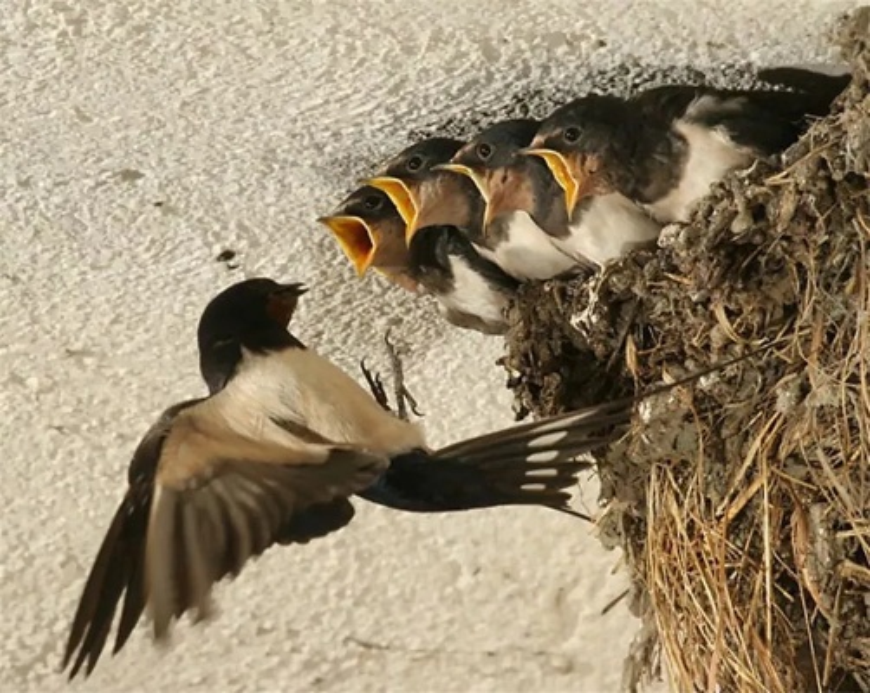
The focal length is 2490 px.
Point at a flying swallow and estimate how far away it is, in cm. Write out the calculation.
Pixel: (288, 466)
Opposite edges: (111, 524), (631, 404)
Size in the image = √((631 − 111)² + (524 − 404)²) = 534 px
True size ≈ 13.5 cm
Depth = focal length × true size / size in the image = 2490 × 13.5 / 534 = 62.9 cm
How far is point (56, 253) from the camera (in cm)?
71.2
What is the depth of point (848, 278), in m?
0.645
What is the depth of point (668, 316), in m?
0.686
